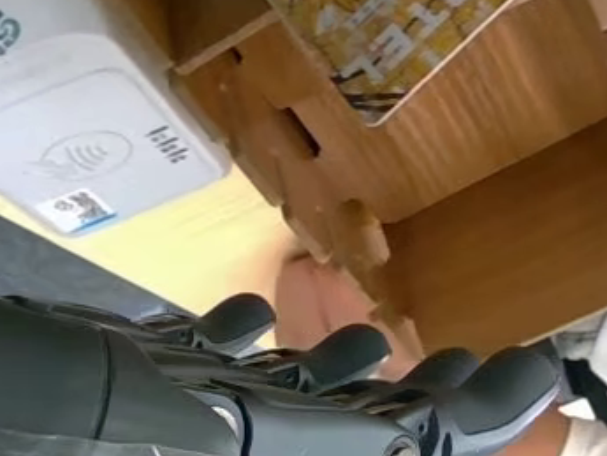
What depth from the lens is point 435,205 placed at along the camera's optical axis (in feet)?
0.958

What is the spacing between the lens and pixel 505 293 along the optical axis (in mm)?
266

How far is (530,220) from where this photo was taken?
0.271 meters

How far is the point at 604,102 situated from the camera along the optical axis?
0.261m

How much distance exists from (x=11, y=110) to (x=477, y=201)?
0.172 meters

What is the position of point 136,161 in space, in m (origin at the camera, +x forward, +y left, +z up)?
(0.307, 0.067, 0.027)

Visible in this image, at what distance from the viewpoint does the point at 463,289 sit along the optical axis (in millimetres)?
274

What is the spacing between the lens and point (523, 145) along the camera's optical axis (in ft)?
0.898

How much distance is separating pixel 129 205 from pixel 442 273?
0.139 m

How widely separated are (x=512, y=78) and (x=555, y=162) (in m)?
0.041

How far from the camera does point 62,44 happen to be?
249 millimetres

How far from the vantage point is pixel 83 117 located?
0.279 m

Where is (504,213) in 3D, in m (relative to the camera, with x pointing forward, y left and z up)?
(0.277, -0.075, 0.005)

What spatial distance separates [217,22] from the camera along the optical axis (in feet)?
0.635

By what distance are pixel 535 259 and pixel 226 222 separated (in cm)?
19.6

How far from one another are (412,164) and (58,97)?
128 millimetres

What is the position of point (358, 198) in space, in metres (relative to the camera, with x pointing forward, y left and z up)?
(0.284, -0.021, 0.012)
